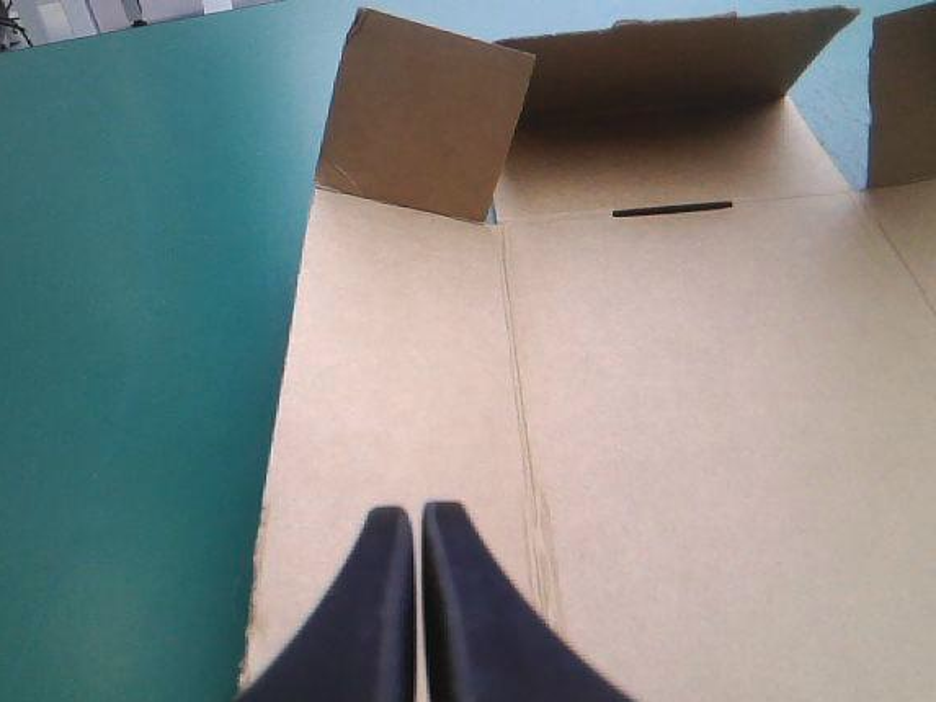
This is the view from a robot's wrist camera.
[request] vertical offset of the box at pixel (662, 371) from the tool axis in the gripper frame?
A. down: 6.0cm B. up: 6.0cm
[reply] A. down: 6.0cm
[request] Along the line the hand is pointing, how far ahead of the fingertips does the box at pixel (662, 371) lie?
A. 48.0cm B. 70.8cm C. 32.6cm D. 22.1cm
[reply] D. 22.1cm
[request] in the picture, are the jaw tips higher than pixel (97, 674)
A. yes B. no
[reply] A. yes
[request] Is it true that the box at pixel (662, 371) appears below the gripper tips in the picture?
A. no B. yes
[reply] A. no
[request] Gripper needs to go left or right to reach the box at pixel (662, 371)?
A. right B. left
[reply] A. right
